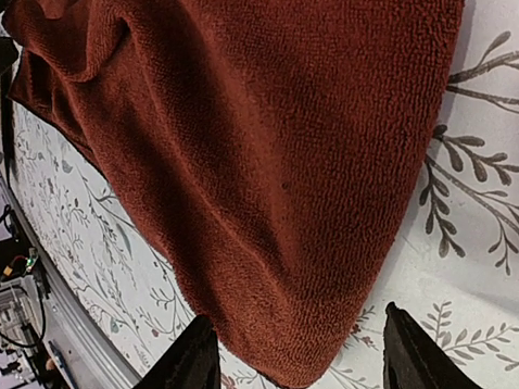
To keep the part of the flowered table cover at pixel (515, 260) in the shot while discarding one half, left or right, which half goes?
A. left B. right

A

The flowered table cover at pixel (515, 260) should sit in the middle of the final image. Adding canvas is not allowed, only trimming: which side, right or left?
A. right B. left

B

